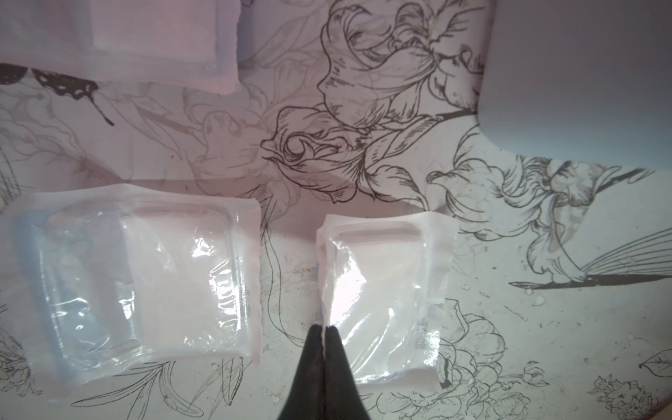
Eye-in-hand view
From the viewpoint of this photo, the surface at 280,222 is 12cm away.
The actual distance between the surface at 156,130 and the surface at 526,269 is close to 21cm.
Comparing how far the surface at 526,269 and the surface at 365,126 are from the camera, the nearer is the surface at 365,126.
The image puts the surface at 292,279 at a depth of 13cm.
